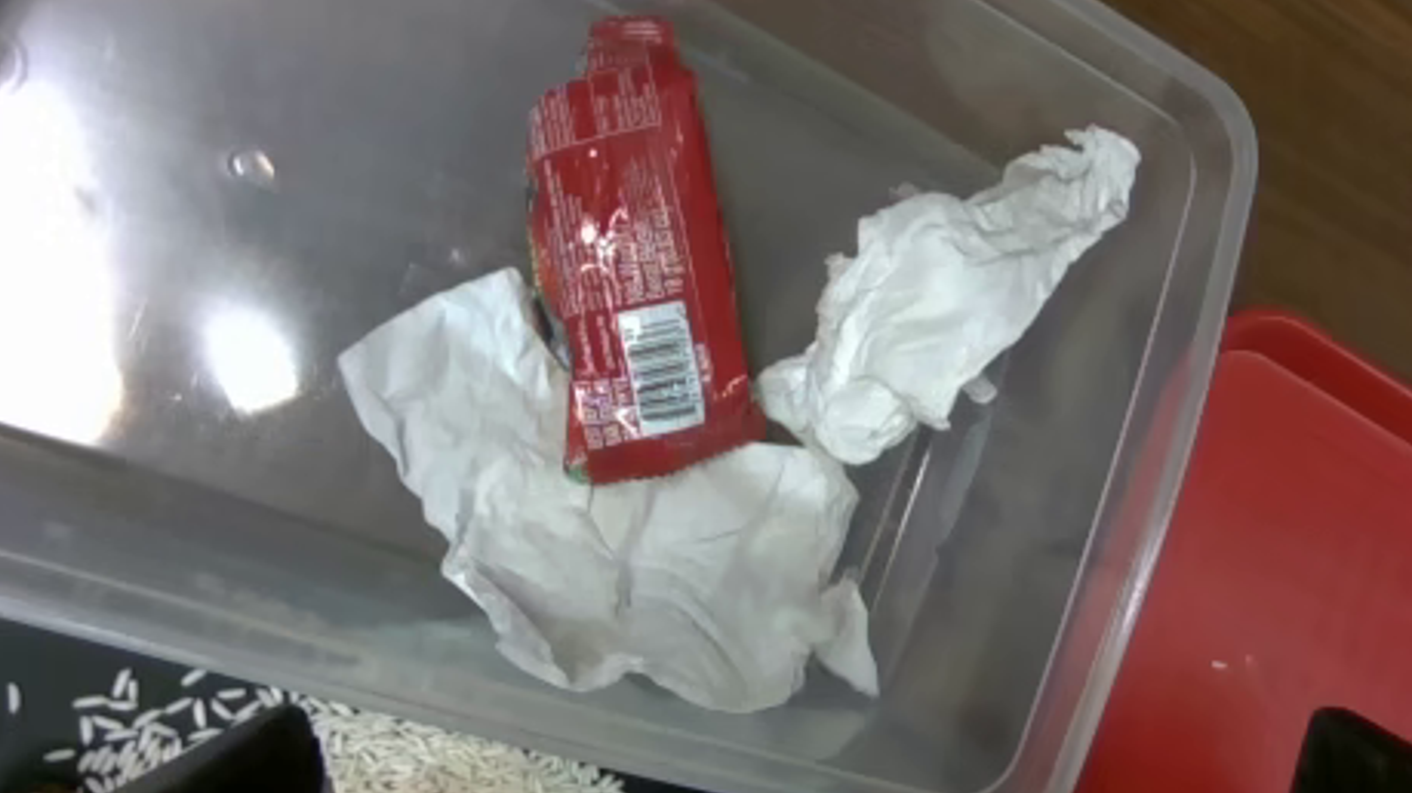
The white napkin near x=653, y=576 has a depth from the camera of 260 mm.
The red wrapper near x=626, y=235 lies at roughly 249 mm from the camera.
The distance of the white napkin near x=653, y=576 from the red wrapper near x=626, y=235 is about 88 mm.
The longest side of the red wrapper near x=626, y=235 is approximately 114 mm.
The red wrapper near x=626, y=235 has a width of 47 mm.
